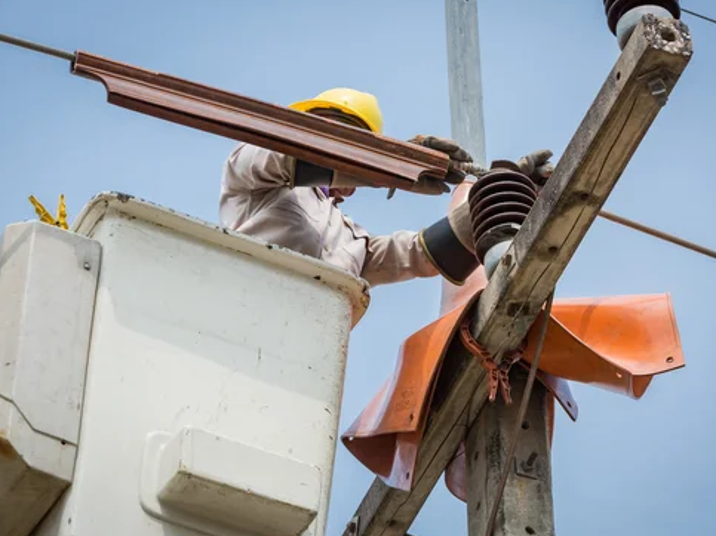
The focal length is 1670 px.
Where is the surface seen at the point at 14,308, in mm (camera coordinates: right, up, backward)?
(-794, -94, -3872)

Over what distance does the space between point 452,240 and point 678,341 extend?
3.14ft

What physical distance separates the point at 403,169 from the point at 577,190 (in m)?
0.73

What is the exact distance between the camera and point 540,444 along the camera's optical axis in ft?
15.0

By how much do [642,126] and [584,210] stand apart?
0.93 feet

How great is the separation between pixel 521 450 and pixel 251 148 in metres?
1.38

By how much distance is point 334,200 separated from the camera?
5.65 meters

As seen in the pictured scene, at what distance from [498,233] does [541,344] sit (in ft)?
1.07

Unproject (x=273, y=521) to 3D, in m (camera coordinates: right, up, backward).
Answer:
(-0.19, -0.58, -3.83)

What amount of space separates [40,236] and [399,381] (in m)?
1.19

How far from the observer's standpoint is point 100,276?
4.03 meters

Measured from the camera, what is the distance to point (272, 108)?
461cm

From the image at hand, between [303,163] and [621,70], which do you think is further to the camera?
[303,163]

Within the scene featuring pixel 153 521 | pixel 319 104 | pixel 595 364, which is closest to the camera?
pixel 153 521

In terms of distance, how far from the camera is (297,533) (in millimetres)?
3886

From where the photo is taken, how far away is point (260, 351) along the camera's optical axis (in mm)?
4110

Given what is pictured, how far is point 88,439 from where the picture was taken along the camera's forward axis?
3783mm

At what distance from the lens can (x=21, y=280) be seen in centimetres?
391

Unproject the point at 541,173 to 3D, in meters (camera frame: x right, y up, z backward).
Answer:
(0.53, 0.27, -4.80)

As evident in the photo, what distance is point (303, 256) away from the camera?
169 inches

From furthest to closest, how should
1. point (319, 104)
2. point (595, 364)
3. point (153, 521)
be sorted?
point (319, 104)
point (595, 364)
point (153, 521)

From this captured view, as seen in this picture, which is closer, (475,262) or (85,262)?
(85,262)

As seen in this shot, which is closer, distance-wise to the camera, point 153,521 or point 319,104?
point 153,521
